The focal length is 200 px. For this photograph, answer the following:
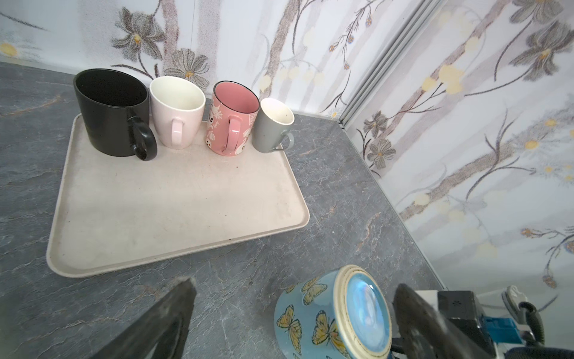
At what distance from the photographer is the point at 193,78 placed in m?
0.52

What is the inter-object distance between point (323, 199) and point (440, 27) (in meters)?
0.59

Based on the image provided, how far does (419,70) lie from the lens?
63.5 cm

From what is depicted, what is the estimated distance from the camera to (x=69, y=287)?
228 mm

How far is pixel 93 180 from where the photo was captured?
11.61 inches

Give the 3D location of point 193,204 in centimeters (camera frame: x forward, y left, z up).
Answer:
(34.3, 17.1, -4.4)

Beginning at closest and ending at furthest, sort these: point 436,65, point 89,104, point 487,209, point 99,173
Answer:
1. point 89,104
2. point 99,173
3. point 487,209
4. point 436,65

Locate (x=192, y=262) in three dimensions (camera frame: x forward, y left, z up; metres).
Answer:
(0.297, 0.150, -0.119)

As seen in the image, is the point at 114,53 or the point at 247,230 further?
the point at 114,53

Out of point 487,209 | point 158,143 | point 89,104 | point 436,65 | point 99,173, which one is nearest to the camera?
point 89,104

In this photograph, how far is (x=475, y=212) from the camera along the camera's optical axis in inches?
21.31

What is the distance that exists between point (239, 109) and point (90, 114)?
22.8cm

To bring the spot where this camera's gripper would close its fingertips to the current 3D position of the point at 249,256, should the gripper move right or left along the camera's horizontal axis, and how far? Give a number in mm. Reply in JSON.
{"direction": "left", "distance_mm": 74}

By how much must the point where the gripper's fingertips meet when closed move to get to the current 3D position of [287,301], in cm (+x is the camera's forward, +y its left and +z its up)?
(17.9, 0.8, -10.7)

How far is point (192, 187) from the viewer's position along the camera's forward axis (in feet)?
1.18

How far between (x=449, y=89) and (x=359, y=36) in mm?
302

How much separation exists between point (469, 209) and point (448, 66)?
381mm

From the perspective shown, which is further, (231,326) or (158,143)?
(158,143)

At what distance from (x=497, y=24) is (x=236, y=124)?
2.203 ft

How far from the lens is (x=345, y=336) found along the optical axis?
17.8cm

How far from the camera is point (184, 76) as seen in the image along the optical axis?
0.51 meters

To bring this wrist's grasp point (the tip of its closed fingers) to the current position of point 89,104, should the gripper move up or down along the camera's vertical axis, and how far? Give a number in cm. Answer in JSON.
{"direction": "up", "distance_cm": 14.1}

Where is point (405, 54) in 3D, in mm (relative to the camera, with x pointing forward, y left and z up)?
(668, -371, 383)

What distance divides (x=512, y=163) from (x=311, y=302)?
591 mm

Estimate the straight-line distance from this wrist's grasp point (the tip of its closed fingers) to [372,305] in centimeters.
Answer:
15.7

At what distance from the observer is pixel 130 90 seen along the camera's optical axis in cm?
32.2

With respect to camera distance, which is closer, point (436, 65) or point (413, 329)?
point (413, 329)
